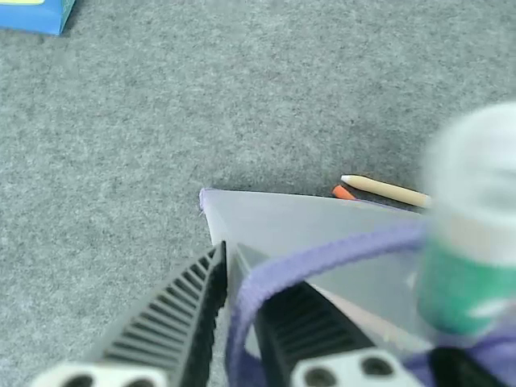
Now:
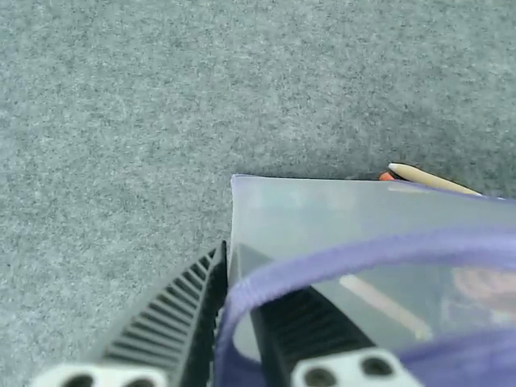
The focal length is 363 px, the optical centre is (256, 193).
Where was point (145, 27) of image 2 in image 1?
[101, 70]
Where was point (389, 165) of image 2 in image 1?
[342, 177]
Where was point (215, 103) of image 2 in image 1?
[172, 135]
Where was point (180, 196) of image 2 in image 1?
[144, 227]
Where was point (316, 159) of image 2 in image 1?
[273, 178]
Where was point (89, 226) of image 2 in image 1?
[57, 267]
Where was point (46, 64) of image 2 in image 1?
[6, 113]
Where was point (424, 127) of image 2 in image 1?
[371, 139]
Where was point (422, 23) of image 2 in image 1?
[359, 44]
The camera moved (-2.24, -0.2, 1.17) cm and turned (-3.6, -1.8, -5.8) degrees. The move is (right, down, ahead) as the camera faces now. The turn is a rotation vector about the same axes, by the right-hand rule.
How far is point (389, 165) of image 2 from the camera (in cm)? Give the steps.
Match in image 1: (342, 177)
Lens distortion: small
Corrected for the turn = (342, 177) rotated by (3.6, 1.8, 5.8) degrees = (357, 163)
Disparity in x = 357 - 389 = -32 px
Pixels from centre = 357 - 256 = 101 px
Depth = (focal length · move right - pixels from centre · move ahead) / disparity = (363 · (-2.24) - 101 · 1.17) / (-32) = (-813.12 - 118.17) / (-32) = -931.29 / (-32) = 29.1 cm
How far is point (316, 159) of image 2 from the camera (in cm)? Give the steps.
Match in image 1: (273, 178)
Lens distortion: small
Corrected for the turn = (273, 178) rotated by (3.6, 1.8, 5.8) degrees = (287, 157)
Disparity in x = 287 - 316 = -29 px
Pixels from centre = 287 - 256 = 31 px
Depth = (focal length · move right - pixels from centre · move ahead) / disparity = (363 · (-2.24) - 31 · 1.17) / (-29) = (-813.12 - 36.27) / (-29) = -849.39 / (-29) = 29.3 cm
